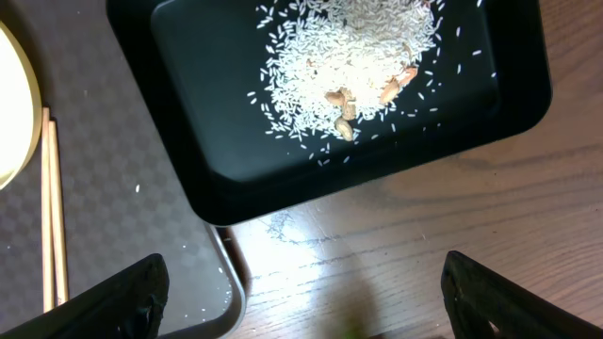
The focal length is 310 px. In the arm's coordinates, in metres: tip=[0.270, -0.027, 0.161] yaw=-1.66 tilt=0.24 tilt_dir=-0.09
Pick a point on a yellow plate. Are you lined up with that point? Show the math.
Yellow plate: pixel (20, 89)
Going straight down, the gripper lands at: (299, 171)
Offset right in the picture ≈ -0.222 m
Offset up in the picture ≈ 0.068 m
Picture right, in the arm's axes = (cos(yaw), sin(yaw)) = (cos(-1.66), sin(-1.66)) = (-0.089, -0.996)
Picture up, in the arm's axes = (-sin(yaw), cos(yaw)) = (0.996, -0.089)
Move = offset right × picture right + offset up × picture up = -0.222 × (-0.089, -0.996) + 0.068 × (0.996, -0.089) = (0.087, 0.215) m
Goal = tip + move = (0.270, -0.027) + (0.087, 0.215) = (0.357, 0.188) m
Distance to move = √(0.087² + 0.215²) = 0.232 m
Lined up (within 0.02 m)? 0.232 ≥ 0.02, so no
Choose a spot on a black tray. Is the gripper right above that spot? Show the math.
Black tray: pixel (191, 40)
Going straight down, the gripper lands at: (299, 171)
Offset right in the picture ≈ -0.085 m
Offset up in the picture ≈ 0.106 m
Picture right, in the arm's axes = (cos(yaw), sin(yaw)) = (cos(-1.66), sin(-1.66)) = (-0.089, -0.996)
Picture up, in the arm's axes = (-sin(yaw), cos(yaw)) = (0.996, -0.089)
Move = offset right × picture right + offset up × picture up = -0.085 × (-0.089, -0.996) + 0.106 × (0.996, -0.089) = (0.113, 0.075) m
Goal = tip + move = (0.270, -0.027) + (0.113, 0.075) = (0.383, 0.048) m
Distance to move = √(0.113² + 0.075²) = 0.136 m
Lined up (within 0.02 m)? 0.136 ≥ 0.02, so no
